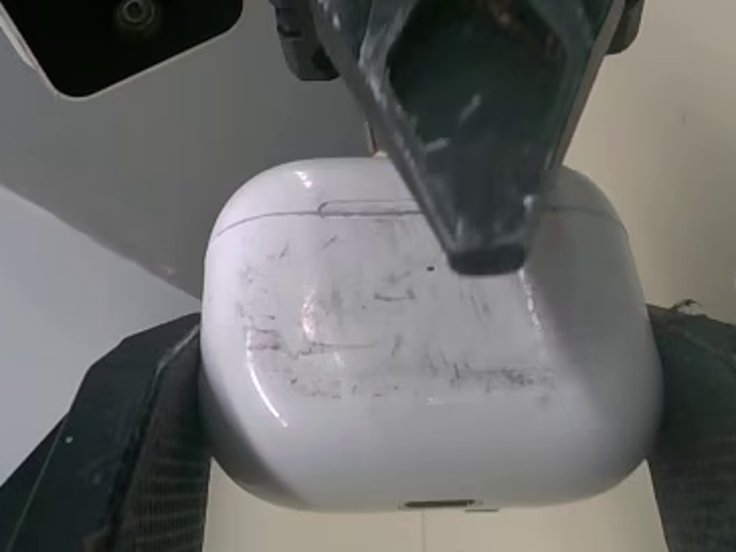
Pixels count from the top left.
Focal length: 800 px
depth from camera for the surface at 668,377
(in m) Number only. 0.091
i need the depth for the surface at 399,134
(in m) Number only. 0.066
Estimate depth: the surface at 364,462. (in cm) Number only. 8.3
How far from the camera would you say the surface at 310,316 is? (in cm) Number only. 8.6
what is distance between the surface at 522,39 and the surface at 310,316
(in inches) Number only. 1.4
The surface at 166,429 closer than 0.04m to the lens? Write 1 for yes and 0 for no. 0
